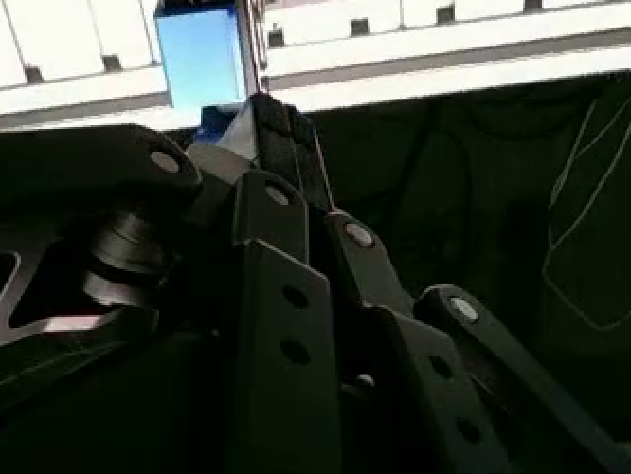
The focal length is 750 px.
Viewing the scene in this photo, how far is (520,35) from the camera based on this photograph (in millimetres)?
365

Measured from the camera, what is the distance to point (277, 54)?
0.359 metres

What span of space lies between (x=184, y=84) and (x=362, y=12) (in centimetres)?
18.0

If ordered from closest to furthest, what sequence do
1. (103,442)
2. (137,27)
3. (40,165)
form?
(103,442) < (40,165) < (137,27)

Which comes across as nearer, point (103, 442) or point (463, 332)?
point (103, 442)

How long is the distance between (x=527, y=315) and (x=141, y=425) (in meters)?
1.627

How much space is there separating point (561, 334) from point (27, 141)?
5.527 feet

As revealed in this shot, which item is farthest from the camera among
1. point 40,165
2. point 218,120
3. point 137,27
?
point 137,27

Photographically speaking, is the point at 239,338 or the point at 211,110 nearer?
the point at 239,338

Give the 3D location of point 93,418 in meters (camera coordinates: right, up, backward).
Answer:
(-0.022, -0.018, -0.073)

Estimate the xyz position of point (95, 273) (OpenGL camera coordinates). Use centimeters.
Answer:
(-3.2, -0.5, -10.7)

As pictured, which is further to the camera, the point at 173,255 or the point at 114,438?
the point at 173,255

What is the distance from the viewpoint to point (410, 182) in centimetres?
140.9

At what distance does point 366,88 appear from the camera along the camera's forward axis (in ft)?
1.222

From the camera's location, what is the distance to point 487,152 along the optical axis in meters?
1.391

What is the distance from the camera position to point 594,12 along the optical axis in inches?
14.17

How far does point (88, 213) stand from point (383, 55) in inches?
11.16

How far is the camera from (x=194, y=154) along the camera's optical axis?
0.136 m

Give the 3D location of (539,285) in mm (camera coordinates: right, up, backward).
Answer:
(445, -96, -1587)

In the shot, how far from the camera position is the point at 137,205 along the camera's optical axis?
4.21 inches

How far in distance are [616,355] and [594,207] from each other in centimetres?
40.9

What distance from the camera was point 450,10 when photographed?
13.98 inches

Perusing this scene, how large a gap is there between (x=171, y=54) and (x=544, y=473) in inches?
5.11
